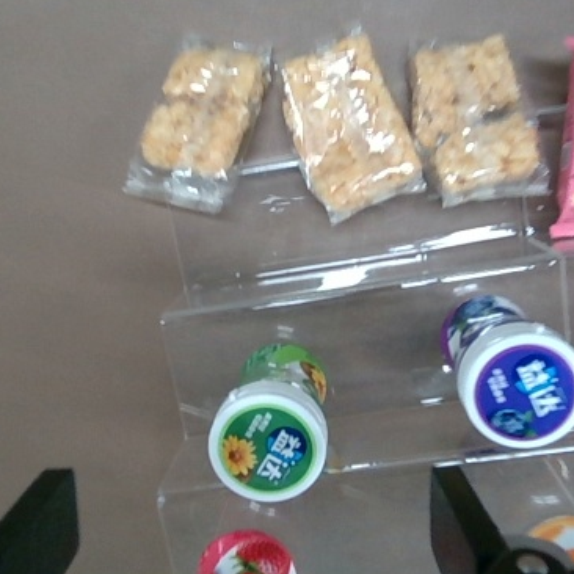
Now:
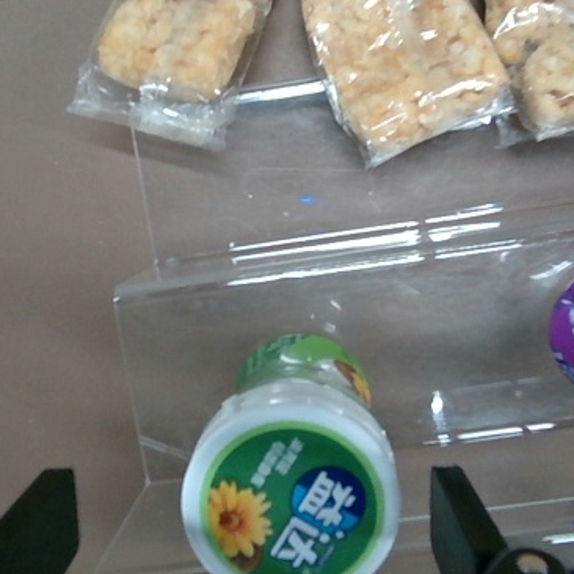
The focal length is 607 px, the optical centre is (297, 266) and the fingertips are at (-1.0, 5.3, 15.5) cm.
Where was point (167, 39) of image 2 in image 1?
[188, 140]
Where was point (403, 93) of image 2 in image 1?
[351, 174]
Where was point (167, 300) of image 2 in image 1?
[195, 321]
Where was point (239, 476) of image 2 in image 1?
[238, 433]
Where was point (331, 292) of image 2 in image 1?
[303, 313]
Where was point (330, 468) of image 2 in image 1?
[286, 428]
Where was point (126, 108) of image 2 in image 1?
[162, 187]
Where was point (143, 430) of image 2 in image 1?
[182, 401]
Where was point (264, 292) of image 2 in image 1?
[258, 315]
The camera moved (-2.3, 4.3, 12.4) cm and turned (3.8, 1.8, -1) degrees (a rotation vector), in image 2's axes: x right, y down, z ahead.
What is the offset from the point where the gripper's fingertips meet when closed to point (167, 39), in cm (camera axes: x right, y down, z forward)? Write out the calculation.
Match in image 1: (188, 140)
Lens distortion: small
Without the rotation = (188, 140) rotated by (-3.8, -1.8, 1) degrees = (171, 179)
Shift in y = 179 - 39 = 140 px
Pixels from centre = 179 - 266 = -87 px
Depth = (focal length · move down - pixels from centre · move ahead) / shift = (607 · 4.3 - (-87) · 12.4) / 140 = (2610.1 - (-1078.8)) / 140 = 3688.9 / 140 = 26.3 cm
Right of the camera = (x - centre x) · depth / focal length = (167 - 297) · 26.3 / 607 = -5.6 cm
Down from the camera = (y - centre y) · depth / focal length = (39 - 266) · 26.3 / 607 = -9.8 cm
Offset = (right, down, depth) - fingertips = (-5.6, -9.8, 26.3) - (-1.0, 5.3, 15.5) = (-4.6, -15.1, 10.8) cm
Between the fingers? no
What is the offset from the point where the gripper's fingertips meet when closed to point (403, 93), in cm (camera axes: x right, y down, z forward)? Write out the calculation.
Match in image 1: (351, 174)
Lens distortion: small
Without the rotation = (351, 174) rotated by (-3.8, -1.8, 1) degrees = (333, 216)
Shift in y = 216 - 93 = 123 px
Pixels from centre = 216 - 266 = -50 px
Depth = (focal length · move down - pixels from centre · move ahead) / shift = (607 · 4.3 - (-50) · 12.4) / 123 = (2610.1 - (-620)) / 123 = 3230.1 / 123 = 26.3 cm
Right of the camera = (x - centre x) · depth / focal length = (403 - 297) · 26.3 / 607 = 4.6 cm
Down from the camera = (y - centre y) · depth / focal length = (93 - 266) · 26.3 / 607 = -7.5 cm
Offset = (right, down, depth) - fingertips = (4.6, -7.5, 26.3) - (-1.0, 5.3, 15.5) = (5.6, -12.8, 10.8) cm
Between the fingers? no
